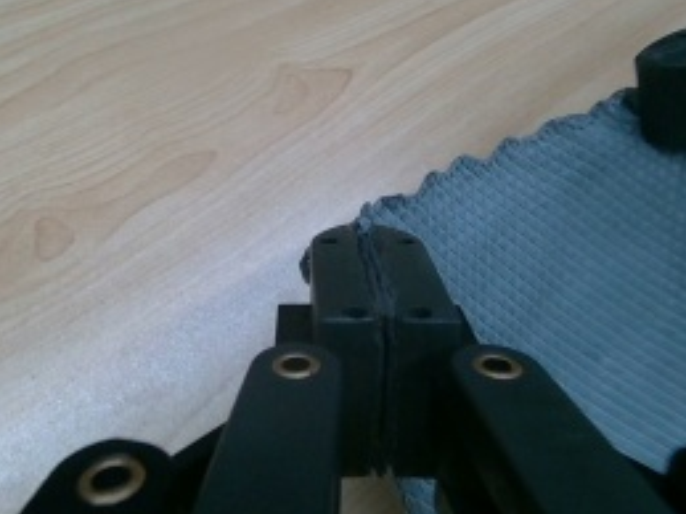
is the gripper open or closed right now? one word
Closed
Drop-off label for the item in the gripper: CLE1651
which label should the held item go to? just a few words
Label CLE1651
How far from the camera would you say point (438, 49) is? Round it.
24 cm.
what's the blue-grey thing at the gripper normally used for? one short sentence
It's normally used for wiping and cleaning surfaces.
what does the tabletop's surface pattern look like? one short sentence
It has a light wood grain with a few darker knot-like shapes.
